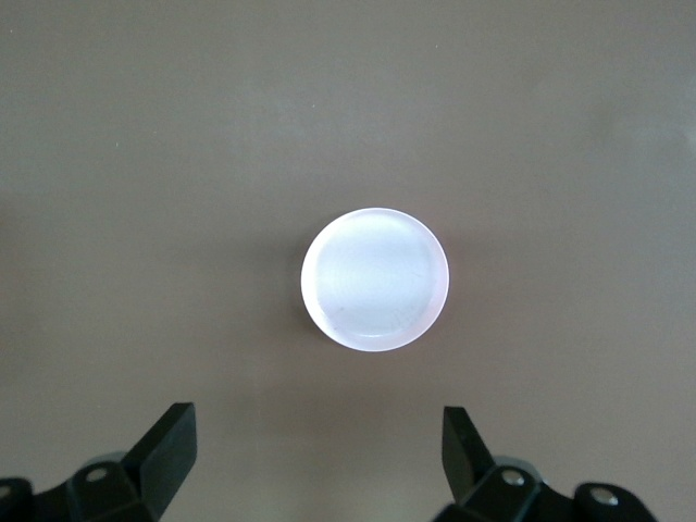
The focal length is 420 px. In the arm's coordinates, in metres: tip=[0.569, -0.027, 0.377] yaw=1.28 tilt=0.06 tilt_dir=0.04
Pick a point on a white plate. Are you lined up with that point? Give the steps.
White plate: at (375, 274)
Spot straight below the gripper: (333, 259)
Gap right in the picture ≈ 0.053 m
Gap up in the picture ≈ -0.021 m
Picture right, in the arm's axes = (cos(yaw), sin(yaw)) = (cos(1.28), sin(1.28)) = (0.287, 0.958)
Picture up, in the arm's axes = (-sin(yaw), cos(yaw)) = (-0.958, 0.287)
Move = gap right × picture right + gap up × picture up = 0.053 × (0.287, 0.958) + (-0.021) × (-0.958, 0.287) = (0.035, 0.045) m
Target = tip + move = (0.569, -0.027) + (0.035, 0.045) = (0.604, 0.018) m
Distance to move = √(0.035² + 0.045²) = 0.057 m
Lined up (within 0.02 m)? 0.057 ≥ 0.02, so no
